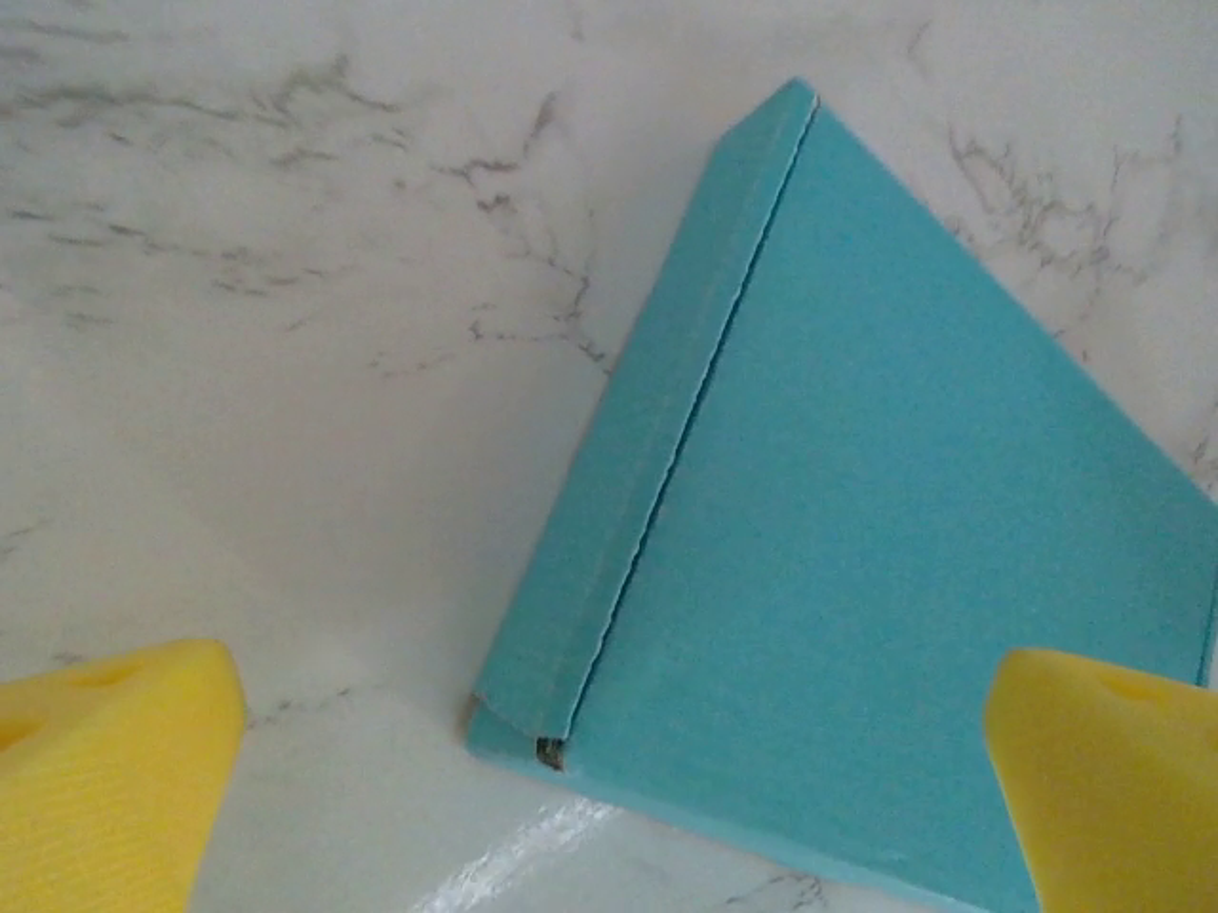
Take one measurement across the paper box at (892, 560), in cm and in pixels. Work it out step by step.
Physical size ≈ 12.9 cm
Edge pixels: (763, 853), (1010, 297)
Size in the image = √((1010 - 763)² + (853 - 297)²) = 608 px
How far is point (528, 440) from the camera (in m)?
0.14
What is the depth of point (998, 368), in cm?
16.3
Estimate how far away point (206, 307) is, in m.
0.11
